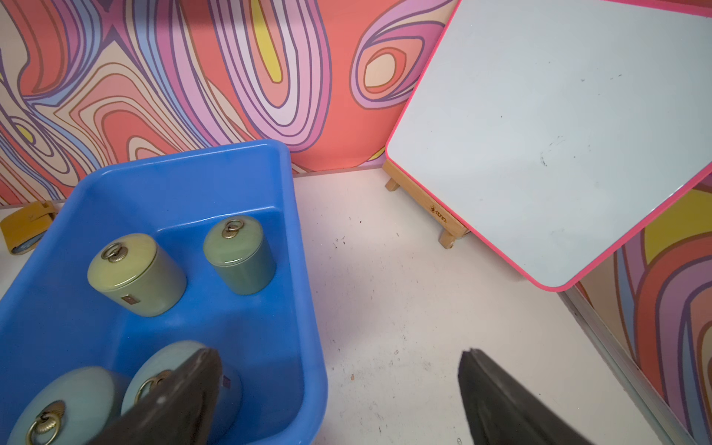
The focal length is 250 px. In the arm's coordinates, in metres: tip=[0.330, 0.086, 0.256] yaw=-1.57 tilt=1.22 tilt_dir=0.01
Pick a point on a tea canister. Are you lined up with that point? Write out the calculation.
Tea canister: pixel (132, 272)
Spot straight below the gripper: (351, 435)
Offset right in the picture ≈ -0.272 m
Offset up in the picture ≈ 0.140 m
Picture right, in the arm's axes = (cos(yaw), sin(yaw)) = (cos(-1.57), sin(-1.57)) = (0.001, -1.000)
Picture up, in the arm's axes = (-sin(yaw), cos(yaw)) = (1.000, 0.001)
Move = offset right * picture right + offset up * picture up = -0.272 * (0.001, -1.000) + 0.140 * (1.000, 0.001) = (0.140, 0.272) m
Goal = tip + move = (0.330, 0.086) + (0.140, 0.272) = (0.470, 0.358) m
Distance to move = sqrt(0.140^2 + 0.272^2) = 0.306 m
Lined up (within 0.02 m)? 0.306 >= 0.02, so no
